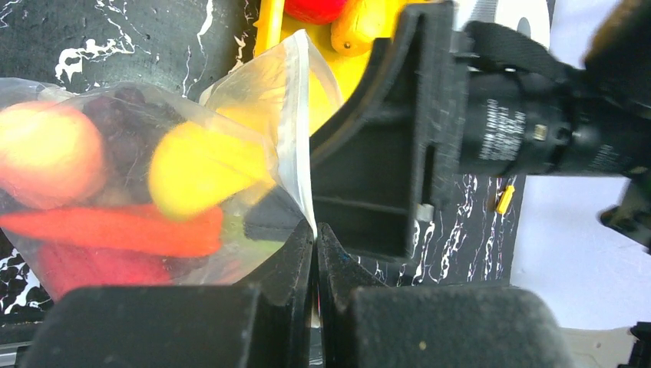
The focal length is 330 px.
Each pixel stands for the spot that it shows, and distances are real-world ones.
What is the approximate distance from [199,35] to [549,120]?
0.302m

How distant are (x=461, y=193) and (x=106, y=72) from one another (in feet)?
1.879

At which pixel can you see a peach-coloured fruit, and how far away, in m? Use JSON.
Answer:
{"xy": [47, 154], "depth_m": 0.210}

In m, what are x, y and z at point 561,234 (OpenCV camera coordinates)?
(0.556, 0.110, 0.754)

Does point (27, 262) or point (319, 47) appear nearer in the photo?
point (27, 262)

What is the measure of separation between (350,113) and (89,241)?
198 mm

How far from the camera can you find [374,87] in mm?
124

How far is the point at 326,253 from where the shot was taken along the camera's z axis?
0.101 metres

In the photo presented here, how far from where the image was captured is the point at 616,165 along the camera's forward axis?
16.2 cm

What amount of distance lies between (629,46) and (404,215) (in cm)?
10.7

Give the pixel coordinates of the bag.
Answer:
(253, 92)

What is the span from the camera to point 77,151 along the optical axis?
214mm

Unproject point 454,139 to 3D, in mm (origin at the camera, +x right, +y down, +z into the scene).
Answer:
(61, -21, 149)

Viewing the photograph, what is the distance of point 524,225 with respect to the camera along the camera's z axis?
0.818 m

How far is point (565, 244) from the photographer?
747 mm

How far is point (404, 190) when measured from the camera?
0.138 metres

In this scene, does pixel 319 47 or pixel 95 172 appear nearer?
pixel 95 172

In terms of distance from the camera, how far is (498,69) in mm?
164

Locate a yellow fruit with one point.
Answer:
[199, 165]

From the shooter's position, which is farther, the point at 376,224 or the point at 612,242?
the point at 612,242
